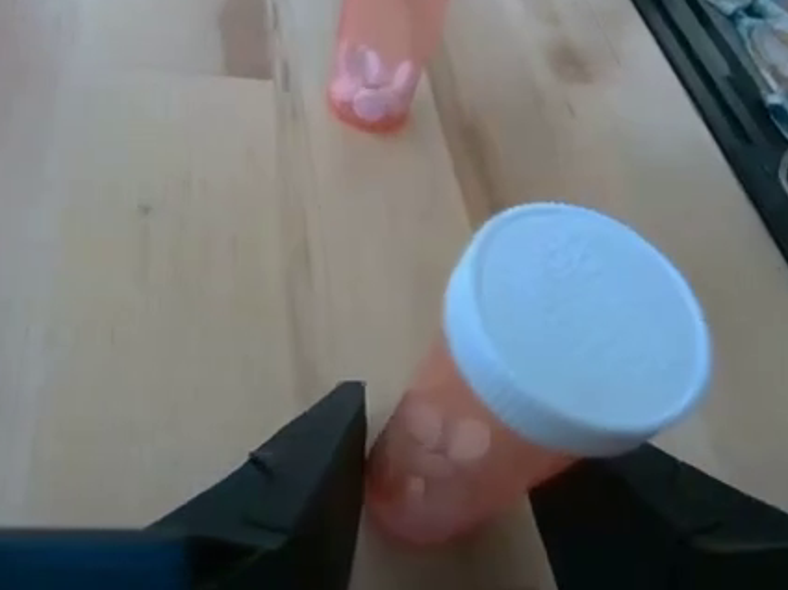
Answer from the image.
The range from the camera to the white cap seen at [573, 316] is 6 centimeters.
